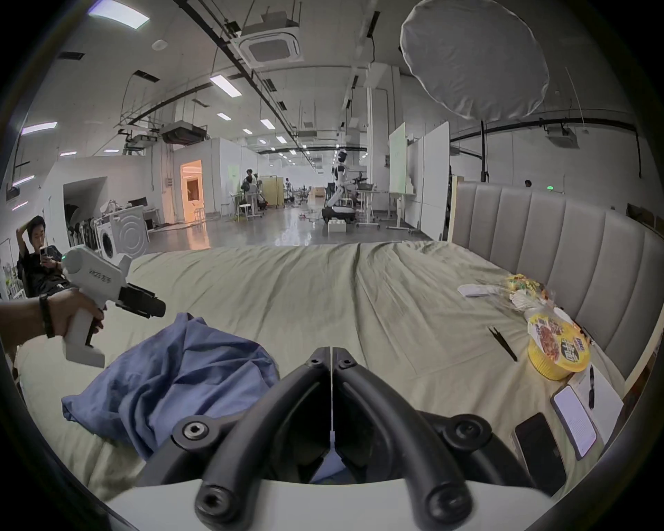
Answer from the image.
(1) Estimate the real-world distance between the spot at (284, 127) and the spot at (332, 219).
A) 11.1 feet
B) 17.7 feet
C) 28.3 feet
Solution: B) 17.7 feet
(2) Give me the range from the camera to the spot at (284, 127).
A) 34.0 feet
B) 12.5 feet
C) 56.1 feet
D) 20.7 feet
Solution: D) 20.7 feet
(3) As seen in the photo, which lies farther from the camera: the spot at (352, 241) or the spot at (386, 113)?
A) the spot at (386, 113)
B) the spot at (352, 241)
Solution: A) the spot at (386, 113)
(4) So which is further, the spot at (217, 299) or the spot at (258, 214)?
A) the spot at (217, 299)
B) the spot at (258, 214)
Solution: B) the spot at (258, 214)
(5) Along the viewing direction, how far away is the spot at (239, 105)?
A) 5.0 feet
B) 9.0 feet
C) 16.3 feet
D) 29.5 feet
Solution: C) 16.3 feet
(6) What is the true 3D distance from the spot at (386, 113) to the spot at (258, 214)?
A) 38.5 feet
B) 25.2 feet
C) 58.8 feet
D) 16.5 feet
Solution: D) 16.5 feet
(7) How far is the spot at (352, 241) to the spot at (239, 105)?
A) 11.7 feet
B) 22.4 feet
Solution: B) 22.4 feet
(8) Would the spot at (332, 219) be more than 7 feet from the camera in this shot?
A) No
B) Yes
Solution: B) Yes
